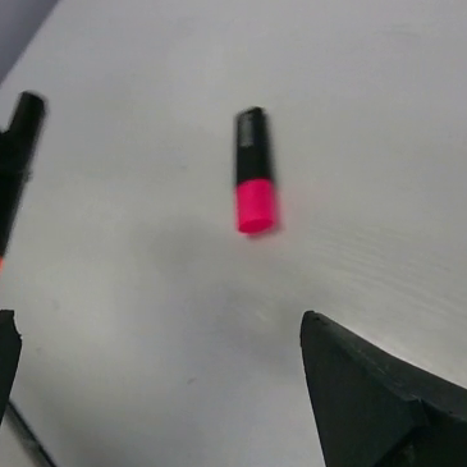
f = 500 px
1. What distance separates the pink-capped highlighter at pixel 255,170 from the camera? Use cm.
Approximately 34.8 cm.
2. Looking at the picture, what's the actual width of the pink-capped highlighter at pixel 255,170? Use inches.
Roughly 1.0 in.
